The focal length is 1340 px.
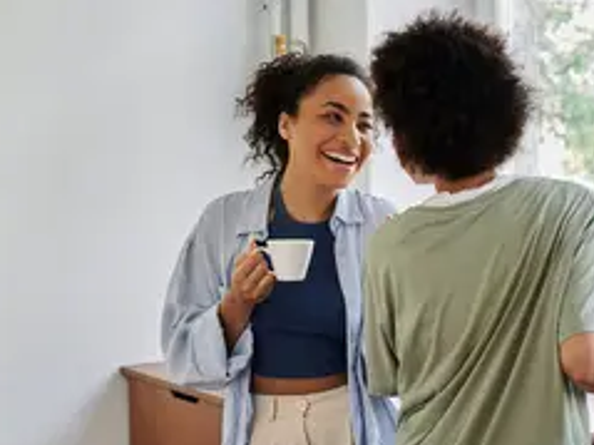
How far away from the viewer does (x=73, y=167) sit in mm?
3010

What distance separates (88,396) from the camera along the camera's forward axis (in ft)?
10.0

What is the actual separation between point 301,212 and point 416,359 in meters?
0.44

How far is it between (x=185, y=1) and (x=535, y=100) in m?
1.55

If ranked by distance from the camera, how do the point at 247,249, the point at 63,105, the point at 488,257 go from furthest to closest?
the point at 63,105 > the point at 247,249 > the point at 488,257

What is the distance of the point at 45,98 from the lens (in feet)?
9.70

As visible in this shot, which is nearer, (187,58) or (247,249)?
(247,249)

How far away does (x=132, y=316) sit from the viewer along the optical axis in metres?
3.12

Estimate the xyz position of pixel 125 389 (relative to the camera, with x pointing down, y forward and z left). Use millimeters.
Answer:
(385, 3108, 396)

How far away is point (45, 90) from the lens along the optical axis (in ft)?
9.70

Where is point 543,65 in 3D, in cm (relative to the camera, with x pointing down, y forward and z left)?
(-36, 306, -56)

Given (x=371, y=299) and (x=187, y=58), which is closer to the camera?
(x=371, y=299)

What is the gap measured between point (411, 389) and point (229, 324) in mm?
380

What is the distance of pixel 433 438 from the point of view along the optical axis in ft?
5.47

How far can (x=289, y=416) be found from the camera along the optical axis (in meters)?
2.01

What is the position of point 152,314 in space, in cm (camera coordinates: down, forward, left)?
(22, 316, 34)

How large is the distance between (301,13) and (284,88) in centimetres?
128

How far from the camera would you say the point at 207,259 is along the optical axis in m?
2.13

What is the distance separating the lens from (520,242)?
1.57m

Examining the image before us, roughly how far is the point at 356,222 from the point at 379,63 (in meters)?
0.37

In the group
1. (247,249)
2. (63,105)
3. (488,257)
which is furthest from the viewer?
(63,105)

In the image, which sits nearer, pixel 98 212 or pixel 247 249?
pixel 247 249

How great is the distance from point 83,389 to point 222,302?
1146 millimetres
